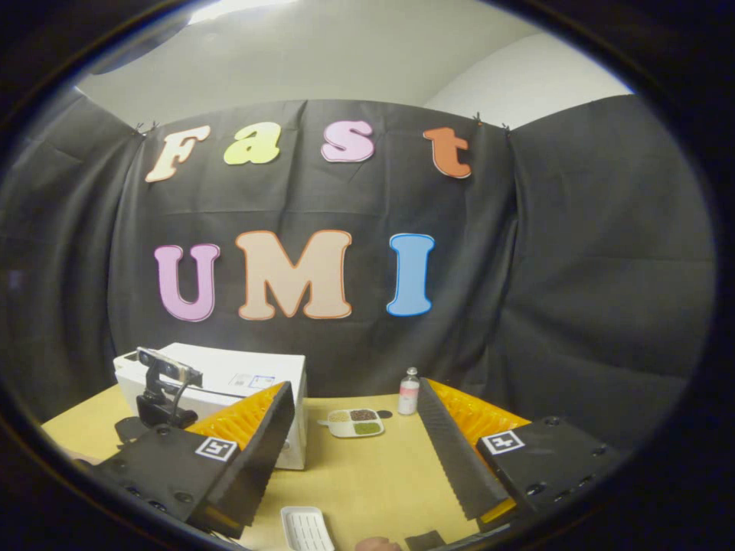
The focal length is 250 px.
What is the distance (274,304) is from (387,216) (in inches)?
20.44

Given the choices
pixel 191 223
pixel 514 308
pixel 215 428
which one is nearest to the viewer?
pixel 215 428

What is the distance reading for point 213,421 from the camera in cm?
7.8

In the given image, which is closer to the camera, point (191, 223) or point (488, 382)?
point (191, 223)

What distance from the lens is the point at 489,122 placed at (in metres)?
1.035

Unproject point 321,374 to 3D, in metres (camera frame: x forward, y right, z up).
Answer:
(0.799, -0.161, -0.401)

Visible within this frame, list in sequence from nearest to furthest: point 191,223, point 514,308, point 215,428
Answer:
1. point 215,428
2. point 191,223
3. point 514,308

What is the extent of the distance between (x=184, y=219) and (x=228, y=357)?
58.1 cm

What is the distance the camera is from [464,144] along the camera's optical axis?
35.91 inches

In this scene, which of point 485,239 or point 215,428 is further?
point 485,239

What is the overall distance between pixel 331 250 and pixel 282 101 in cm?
84.8

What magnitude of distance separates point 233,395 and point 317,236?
604 mm

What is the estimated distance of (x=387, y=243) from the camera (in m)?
0.846

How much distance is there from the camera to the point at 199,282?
27.76 inches

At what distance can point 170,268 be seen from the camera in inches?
26.20

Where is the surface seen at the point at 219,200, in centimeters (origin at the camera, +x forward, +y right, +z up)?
(73.0, -52.7, 31.0)

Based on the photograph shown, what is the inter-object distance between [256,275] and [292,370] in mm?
390

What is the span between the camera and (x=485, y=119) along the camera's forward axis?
1064 millimetres

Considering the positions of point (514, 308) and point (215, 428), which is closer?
point (215, 428)

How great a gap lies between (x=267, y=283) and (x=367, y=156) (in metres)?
0.655

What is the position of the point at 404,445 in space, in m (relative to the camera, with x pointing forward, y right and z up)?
(0.530, 0.115, -0.538)

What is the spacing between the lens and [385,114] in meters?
0.879

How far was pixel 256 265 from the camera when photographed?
2.493 feet
